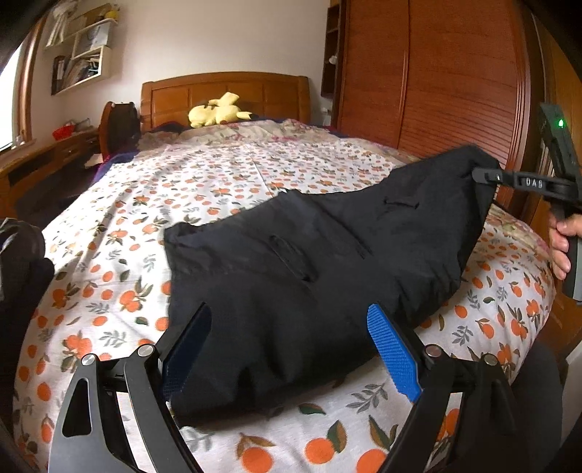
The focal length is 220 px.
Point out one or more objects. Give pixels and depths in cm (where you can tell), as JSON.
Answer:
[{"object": "black garment", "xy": [309, 277]}, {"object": "bed", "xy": [127, 233], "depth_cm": 32.6}]

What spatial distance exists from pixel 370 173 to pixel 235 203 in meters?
0.484

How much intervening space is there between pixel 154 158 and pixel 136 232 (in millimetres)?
752

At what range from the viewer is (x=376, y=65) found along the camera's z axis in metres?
1.009

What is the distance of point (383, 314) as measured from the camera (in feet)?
0.328

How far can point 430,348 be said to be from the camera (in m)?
0.069

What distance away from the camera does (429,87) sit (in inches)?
28.80

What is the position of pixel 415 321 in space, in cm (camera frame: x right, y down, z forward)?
(11.9, 7.3, 18.0)

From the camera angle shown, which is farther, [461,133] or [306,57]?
[306,57]

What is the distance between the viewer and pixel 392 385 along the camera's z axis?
14.5 cm

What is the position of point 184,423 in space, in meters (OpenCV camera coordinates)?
(-0.075, 0.128, 0.108)

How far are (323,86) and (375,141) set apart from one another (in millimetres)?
1015

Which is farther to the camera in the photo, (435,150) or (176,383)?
(435,150)

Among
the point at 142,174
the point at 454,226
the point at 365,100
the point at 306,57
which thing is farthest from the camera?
the point at 306,57

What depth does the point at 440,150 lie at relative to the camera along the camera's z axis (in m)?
0.812

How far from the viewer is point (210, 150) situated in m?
0.910

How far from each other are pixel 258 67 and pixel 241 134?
85.3 centimetres

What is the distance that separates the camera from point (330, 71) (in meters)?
1.588
